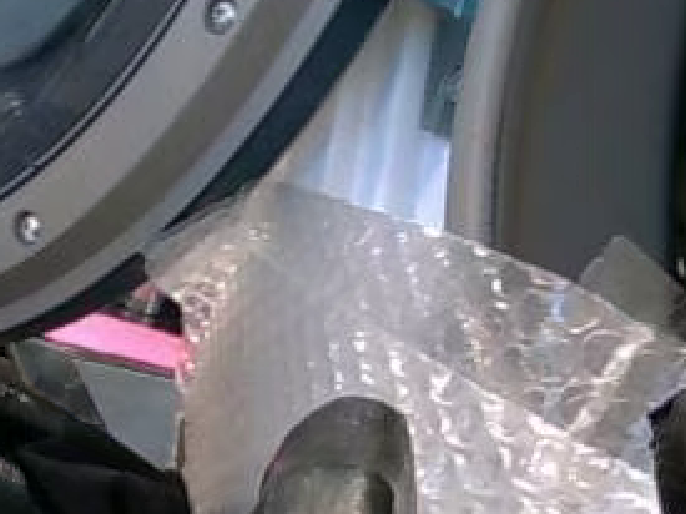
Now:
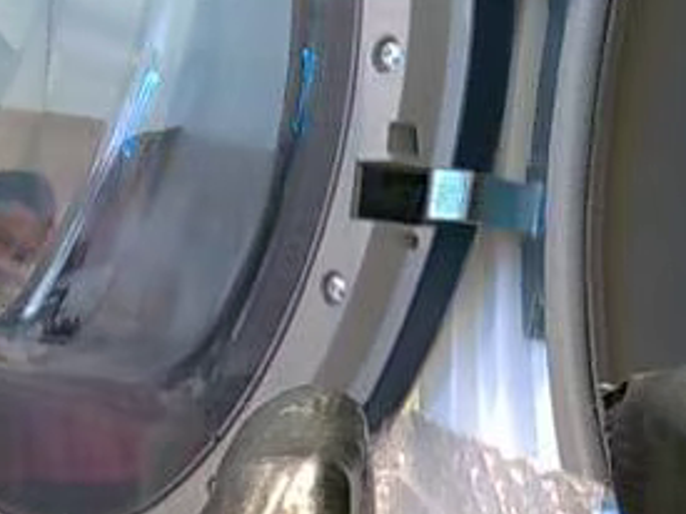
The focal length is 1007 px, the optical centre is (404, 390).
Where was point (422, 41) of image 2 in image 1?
out of view
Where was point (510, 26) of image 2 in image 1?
out of view
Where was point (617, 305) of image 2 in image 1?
[538, 110]
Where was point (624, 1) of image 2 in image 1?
out of view
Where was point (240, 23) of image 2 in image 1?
out of view
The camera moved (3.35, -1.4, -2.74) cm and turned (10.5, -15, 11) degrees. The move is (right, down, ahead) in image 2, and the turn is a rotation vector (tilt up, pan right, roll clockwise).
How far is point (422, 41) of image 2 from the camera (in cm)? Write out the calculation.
Match in image 1: out of view, so can't triangulate
Depth ~ 29.8 cm
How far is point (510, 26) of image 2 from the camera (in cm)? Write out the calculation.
Match in image 1: out of view, so can't triangulate
Depth ~ 30.0 cm
